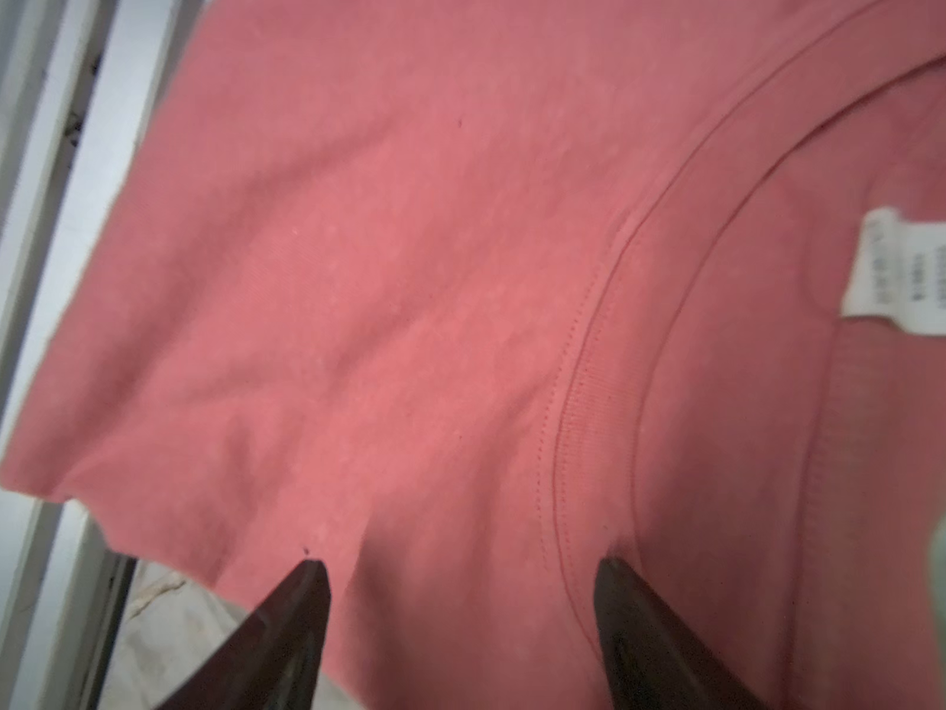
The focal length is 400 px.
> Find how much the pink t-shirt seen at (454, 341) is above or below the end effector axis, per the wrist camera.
Just 1.6 inches up.
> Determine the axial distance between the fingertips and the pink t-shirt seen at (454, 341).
Roughly 1.5 inches.
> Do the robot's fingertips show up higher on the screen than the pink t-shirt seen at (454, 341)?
No.
